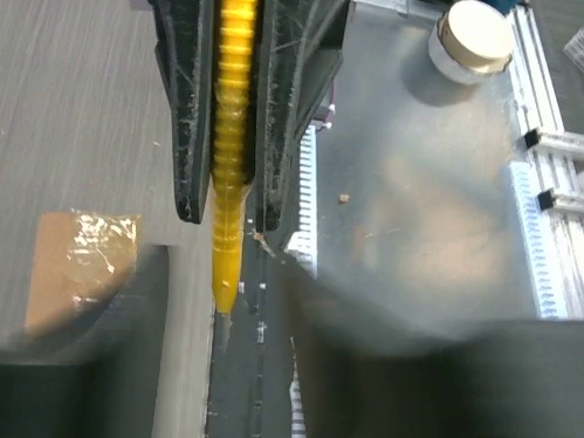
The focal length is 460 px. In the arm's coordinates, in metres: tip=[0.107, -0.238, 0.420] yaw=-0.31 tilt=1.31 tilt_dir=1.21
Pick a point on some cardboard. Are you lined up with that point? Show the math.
Cardboard: pixel (86, 251)
Spot straight below the gripper: (226, 254)
Offset right in the picture ~ -0.063 m
Offset up in the picture ~ 0.043 m
Picture right, in the arm's axes = (cos(yaw), sin(yaw)) = (cos(-0.31), sin(-0.31)) = (0.952, -0.305)
Picture up, in the arm's axes = (-sin(yaw), cos(yaw)) = (0.305, 0.952)
Move = offset right * picture right + offset up * picture up = -0.063 * (0.952, -0.305) + 0.043 * (0.305, 0.952) = (-0.047, 0.060) m
Goal = tip + move = (0.107, -0.238) + (-0.047, 0.060) = (0.060, -0.178) m
Length of the move = sqrt((-0.047)**2 + 0.060**2) = 0.076 m
Lined up (within 0.02 m)? 0.076 >= 0.02, so no
